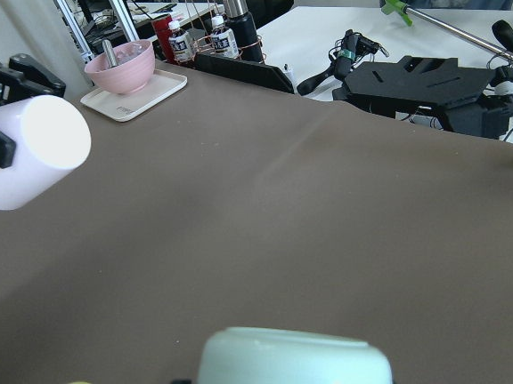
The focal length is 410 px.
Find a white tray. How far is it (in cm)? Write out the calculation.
Pixel: (122, 108)
Endpoints: (95, 110), (186, 80)
Apparent size = √((186 - 95)² + (110 - 80)²) = 96 px
Real size ≈ 26.5 cm
Depth = focal length × real size / apparent size = 410 × 26.5 / 96 = 113.2 cm
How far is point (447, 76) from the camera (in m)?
0.697
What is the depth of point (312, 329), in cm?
43.0
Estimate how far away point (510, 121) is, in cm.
71.1
